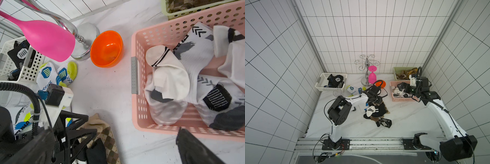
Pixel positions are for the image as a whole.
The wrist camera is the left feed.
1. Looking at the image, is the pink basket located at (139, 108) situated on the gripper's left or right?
Right
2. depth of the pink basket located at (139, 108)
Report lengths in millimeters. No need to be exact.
Approx. 265 mm
